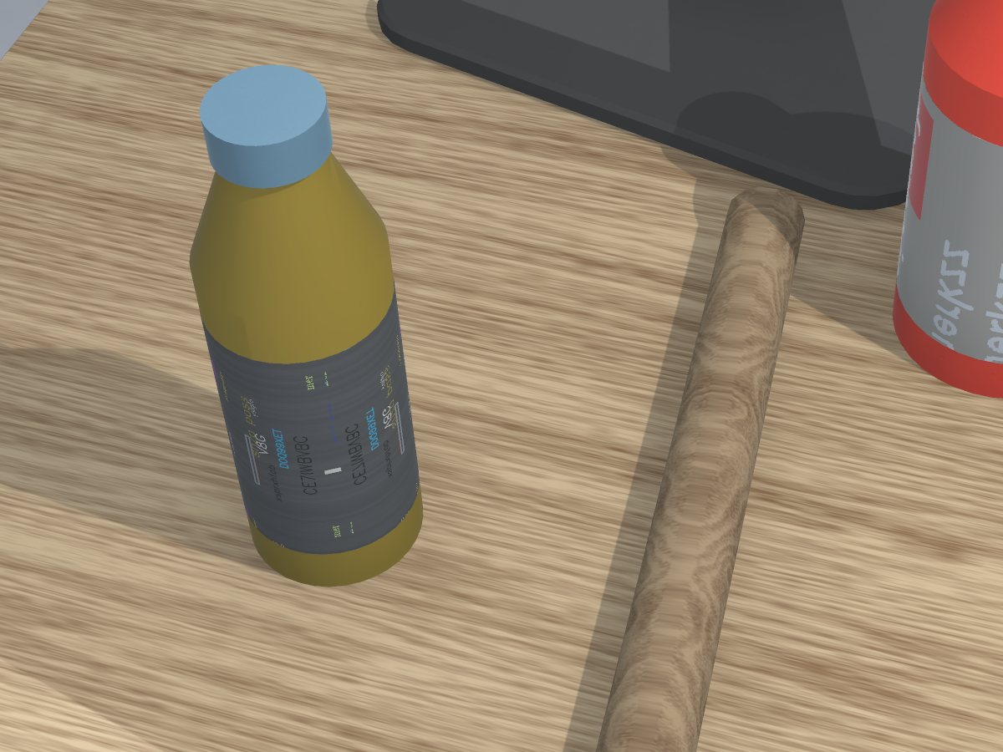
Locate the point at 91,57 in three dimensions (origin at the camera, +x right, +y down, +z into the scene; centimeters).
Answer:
(-15.2, -11.8, 74.2)

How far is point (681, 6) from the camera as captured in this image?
0.728 meters

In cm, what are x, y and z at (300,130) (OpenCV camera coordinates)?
(-4.7, -5.7, 46.5)

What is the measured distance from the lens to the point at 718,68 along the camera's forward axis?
70.2 centimetres

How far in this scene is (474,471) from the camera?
23.40 inches

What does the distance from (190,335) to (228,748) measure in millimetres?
157

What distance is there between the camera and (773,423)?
60.1cm

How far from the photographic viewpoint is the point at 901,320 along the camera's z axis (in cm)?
61.6

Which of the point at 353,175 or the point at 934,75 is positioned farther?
the point at 353,175

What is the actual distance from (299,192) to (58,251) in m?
0.217

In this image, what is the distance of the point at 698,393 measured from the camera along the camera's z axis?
0.579 m

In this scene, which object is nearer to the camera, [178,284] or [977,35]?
[977,35]

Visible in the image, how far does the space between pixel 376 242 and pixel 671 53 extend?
24.2cm

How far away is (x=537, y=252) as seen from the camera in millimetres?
657

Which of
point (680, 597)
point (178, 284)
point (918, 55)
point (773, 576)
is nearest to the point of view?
point (680, 597)

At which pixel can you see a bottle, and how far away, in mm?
(303,335), 494 mm

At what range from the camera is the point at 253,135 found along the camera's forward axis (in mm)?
465

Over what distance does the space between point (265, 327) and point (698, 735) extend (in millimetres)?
151
